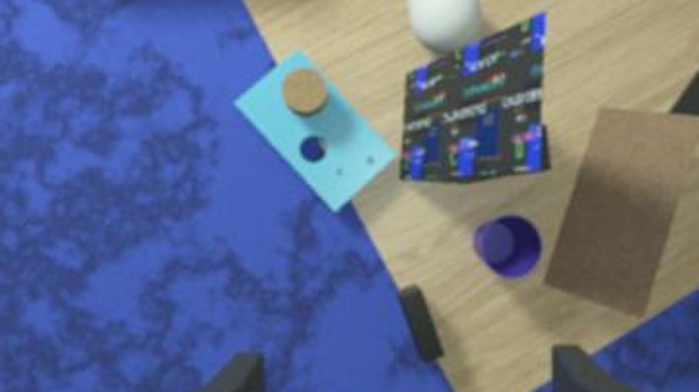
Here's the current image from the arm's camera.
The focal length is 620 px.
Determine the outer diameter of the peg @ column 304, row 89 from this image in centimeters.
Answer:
3.3
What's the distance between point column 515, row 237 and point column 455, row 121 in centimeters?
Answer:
13.0
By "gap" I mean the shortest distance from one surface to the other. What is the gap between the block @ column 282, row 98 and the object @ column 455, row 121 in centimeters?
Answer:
0.5
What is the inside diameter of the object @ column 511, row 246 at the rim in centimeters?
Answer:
4.5
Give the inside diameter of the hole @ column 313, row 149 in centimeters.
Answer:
2.1
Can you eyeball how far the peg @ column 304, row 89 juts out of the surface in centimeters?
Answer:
2.8
